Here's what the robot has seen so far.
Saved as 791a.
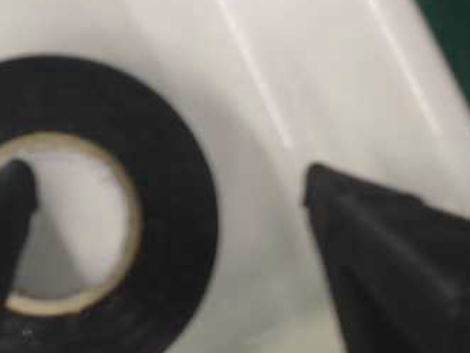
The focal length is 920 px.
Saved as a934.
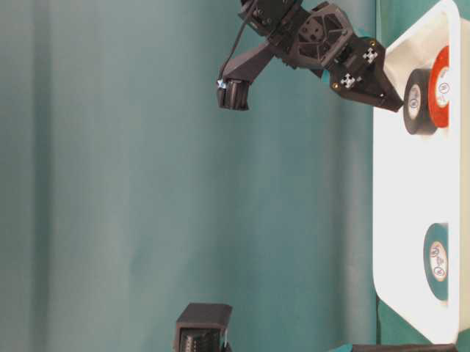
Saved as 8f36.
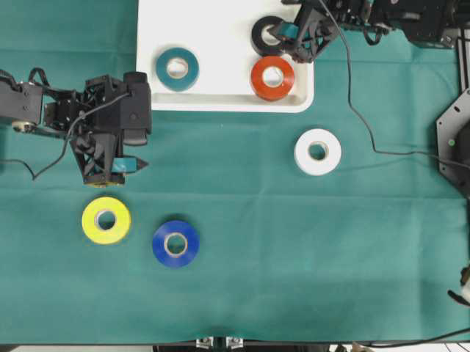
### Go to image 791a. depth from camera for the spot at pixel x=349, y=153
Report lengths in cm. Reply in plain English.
Maybe 20.6 cm.

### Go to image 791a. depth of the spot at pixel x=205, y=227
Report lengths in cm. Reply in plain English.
Maybe 19.8 cm.

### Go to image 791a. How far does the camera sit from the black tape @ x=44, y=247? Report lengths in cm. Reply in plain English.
20.3 cm from the camera.

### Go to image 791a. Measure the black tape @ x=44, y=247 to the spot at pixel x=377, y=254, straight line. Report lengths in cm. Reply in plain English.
10.3 cm

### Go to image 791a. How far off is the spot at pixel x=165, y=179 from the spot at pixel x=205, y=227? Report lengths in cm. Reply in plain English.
Looks like 1.3 cm.

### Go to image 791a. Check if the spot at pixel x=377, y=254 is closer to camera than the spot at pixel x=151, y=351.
Yes.

